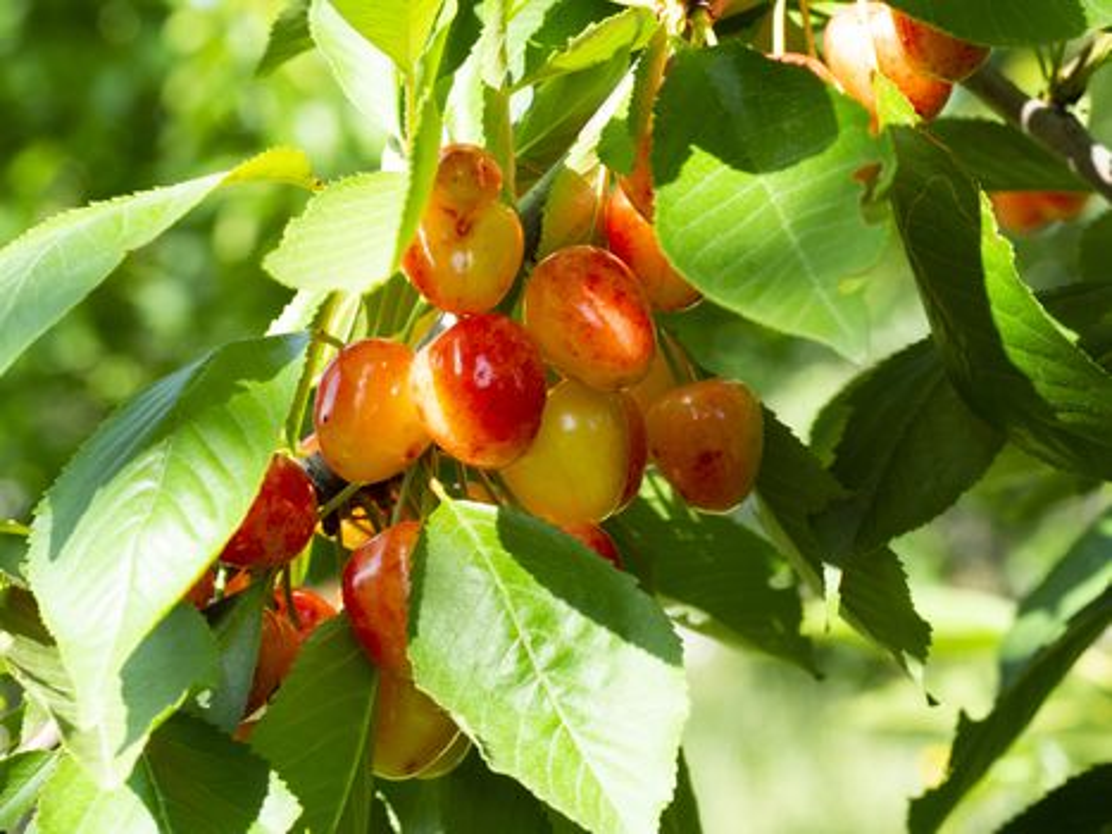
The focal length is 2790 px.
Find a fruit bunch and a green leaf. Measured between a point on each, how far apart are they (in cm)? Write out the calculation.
Fruit bunch: pixel (489, 422), depth ≈ 40.2 cm
Green leaf: pixel (153, 523), depth ≈ 36.9 cm
Difference across the image ≈ 4.5 cm
Depth difference = 40.2 − 36.9 = 3.3 cm
Distance = √(difference across the image² + depth difference²) = √(4.5² + 3.3²) = 5.6 cm
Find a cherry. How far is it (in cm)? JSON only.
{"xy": [479, 389], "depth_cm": 39.4}
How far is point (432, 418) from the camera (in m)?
0.406
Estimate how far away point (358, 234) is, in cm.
37.2
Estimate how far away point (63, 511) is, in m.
0.380
